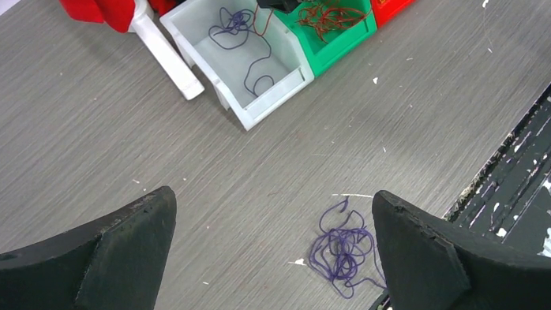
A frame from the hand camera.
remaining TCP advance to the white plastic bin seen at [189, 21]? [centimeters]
36 centimeters

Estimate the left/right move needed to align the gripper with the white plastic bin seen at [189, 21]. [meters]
left: 0.12 meters

